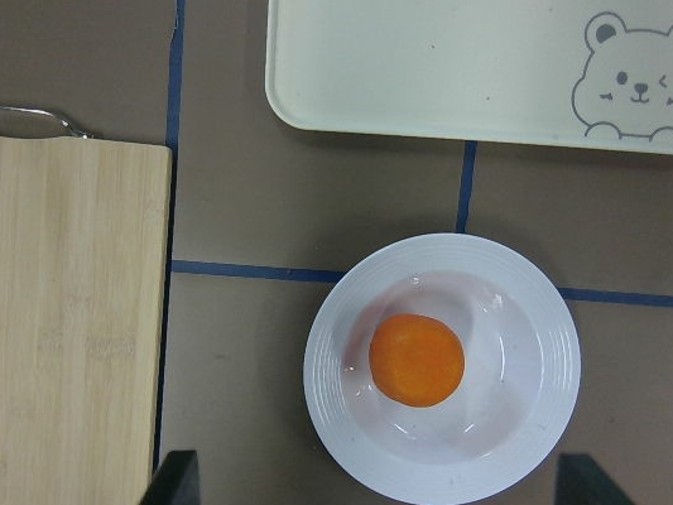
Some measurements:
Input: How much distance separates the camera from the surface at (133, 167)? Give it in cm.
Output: 45.5
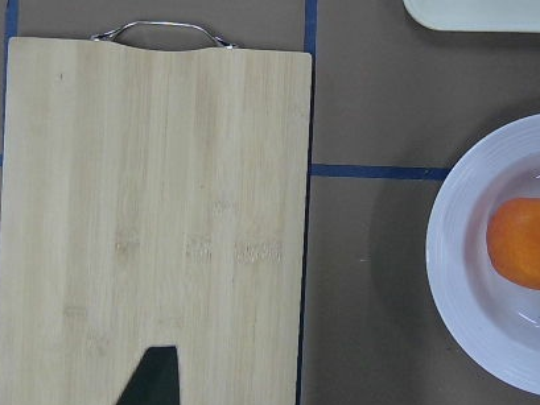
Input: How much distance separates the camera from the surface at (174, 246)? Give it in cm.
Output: 50.1
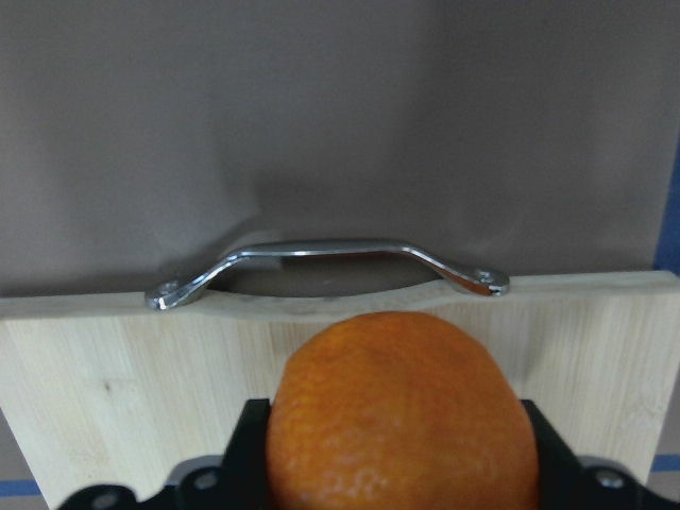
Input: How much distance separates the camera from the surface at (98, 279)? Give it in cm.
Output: 18.5
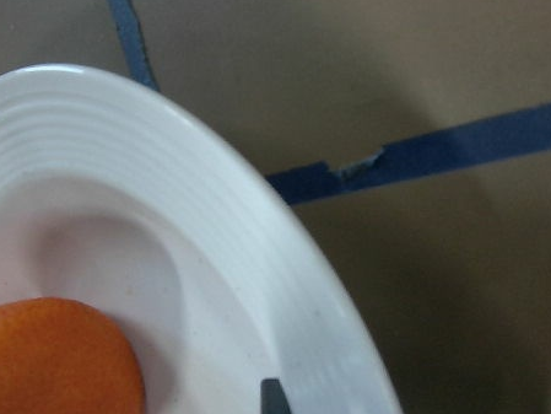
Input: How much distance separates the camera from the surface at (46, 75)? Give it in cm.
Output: 15.0
